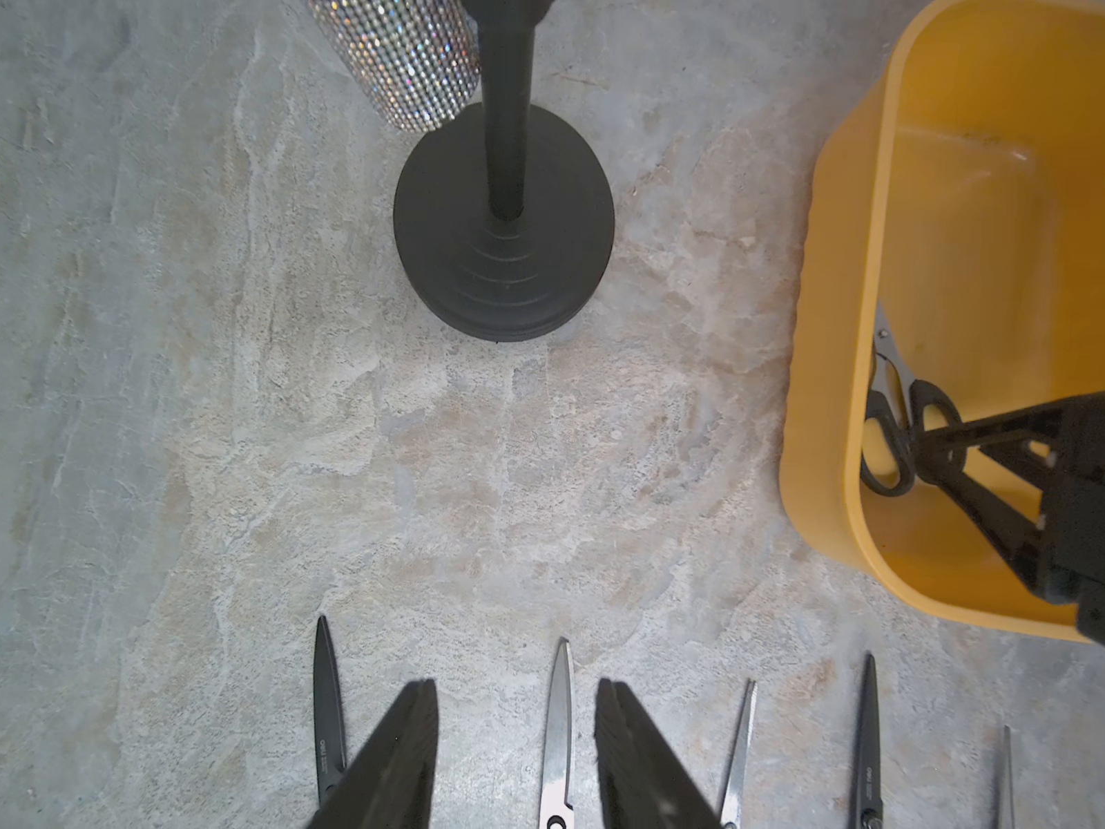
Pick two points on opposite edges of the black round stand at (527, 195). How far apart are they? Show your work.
Real size ≈ 10.3 cm
Edge pixels: (420, 140), (613, 239)
Apparent size = sqrt((613 - 420)^2 + (239 - 140)^2) = 217 px
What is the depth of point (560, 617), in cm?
23.0
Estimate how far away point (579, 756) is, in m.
0.228
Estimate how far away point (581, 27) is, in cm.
24.2
